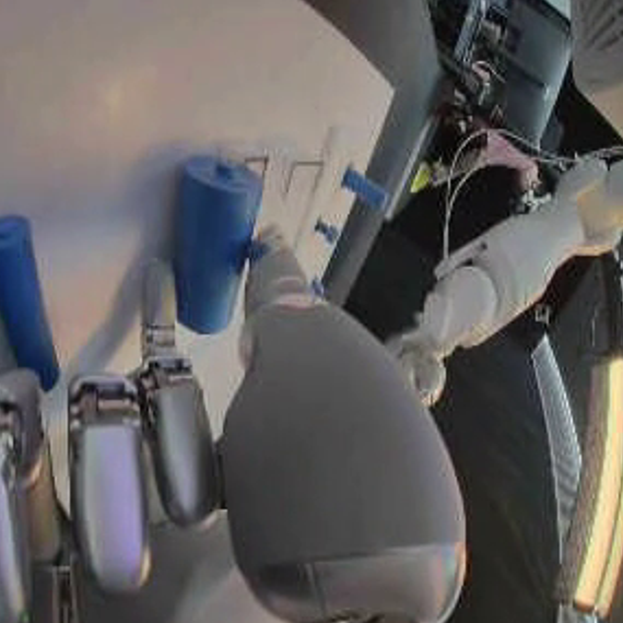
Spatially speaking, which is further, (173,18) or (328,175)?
(328,175)

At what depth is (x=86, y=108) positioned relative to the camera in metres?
0.060

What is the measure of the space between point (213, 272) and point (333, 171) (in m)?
0.165

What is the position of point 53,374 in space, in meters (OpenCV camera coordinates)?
(-0.084, 0.016, 0.070)

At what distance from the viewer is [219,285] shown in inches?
4.77

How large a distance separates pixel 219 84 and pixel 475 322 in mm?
411

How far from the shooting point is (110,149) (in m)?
0.074

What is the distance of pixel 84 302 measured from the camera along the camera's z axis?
0.089 meters

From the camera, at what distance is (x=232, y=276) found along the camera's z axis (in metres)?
0.123

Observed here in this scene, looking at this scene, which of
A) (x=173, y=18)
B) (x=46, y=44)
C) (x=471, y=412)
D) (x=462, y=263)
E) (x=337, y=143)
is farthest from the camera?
(x=471, y=412)

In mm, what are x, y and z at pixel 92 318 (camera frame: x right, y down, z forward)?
(-87, 1, 96)

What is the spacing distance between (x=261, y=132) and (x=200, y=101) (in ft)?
0.156

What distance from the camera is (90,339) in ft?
0.325

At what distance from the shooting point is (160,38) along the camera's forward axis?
2.78 inches

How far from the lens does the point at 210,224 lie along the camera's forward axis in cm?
10.5

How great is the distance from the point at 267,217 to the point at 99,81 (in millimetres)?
106

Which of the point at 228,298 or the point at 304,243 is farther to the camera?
the point at 304,243

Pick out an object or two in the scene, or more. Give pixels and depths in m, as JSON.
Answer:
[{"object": "thin blue rod", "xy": [16, 294], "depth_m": 0.048}, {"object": "thick blue cylinder", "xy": [219, 239], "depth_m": 0.109}]
